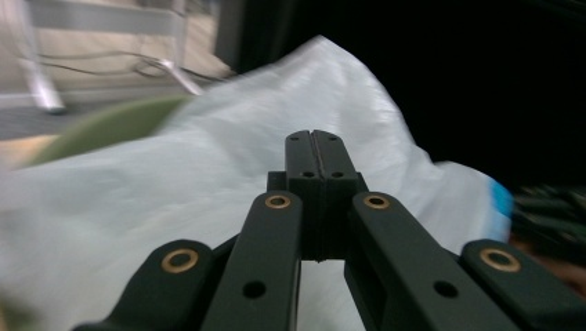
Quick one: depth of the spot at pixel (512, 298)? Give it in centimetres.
roughly 5.0 centimetres

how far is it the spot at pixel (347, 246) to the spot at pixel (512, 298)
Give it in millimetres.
roughly 41 millimetres

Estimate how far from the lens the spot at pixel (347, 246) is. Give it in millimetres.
roughly 85 millimetres

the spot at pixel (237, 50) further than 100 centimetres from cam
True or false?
true

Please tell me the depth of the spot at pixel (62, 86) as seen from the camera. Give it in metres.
roughly 1.543 metres

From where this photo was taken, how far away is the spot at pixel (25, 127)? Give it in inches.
roughly 49.2 inches

